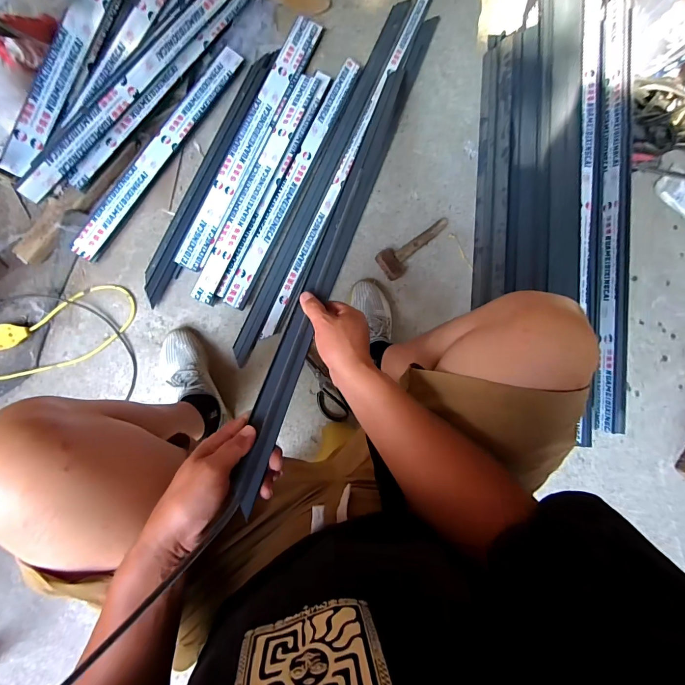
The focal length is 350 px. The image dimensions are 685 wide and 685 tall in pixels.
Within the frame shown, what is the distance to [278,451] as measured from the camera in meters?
0.411

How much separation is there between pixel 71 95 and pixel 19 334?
577 mm

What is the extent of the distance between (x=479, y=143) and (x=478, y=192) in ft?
0.490

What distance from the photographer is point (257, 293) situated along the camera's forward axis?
0.876 meters

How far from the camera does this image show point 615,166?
962 millimetres

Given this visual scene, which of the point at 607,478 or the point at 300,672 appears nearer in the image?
the point at 300,672

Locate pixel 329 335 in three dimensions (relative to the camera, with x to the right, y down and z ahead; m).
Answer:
(-0.019, -0.010, 0.452)

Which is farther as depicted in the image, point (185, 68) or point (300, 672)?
point (185, 68)

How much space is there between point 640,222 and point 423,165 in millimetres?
699

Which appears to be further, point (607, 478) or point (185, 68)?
point (607, 478)

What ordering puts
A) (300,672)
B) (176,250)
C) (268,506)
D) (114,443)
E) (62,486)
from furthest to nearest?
(176,250), (268,506), (114,443), (62,486), (300,672)

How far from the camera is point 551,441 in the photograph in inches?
15.90

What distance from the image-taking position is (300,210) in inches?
35.10

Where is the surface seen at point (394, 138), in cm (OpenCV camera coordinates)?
(14.2, -57.6, 96.6)

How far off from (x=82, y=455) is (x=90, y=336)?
0.625 metres

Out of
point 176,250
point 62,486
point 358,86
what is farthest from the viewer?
point 358,86

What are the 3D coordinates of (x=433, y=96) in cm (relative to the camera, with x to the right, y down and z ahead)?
(26.1, -71.6, 99.9)

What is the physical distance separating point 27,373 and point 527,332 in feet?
3.482

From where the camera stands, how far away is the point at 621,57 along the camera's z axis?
977 millimetres

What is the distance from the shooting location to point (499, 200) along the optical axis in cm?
92.1

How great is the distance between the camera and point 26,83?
747mm

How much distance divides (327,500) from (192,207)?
0.761 metres

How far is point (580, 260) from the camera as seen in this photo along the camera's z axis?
910mm
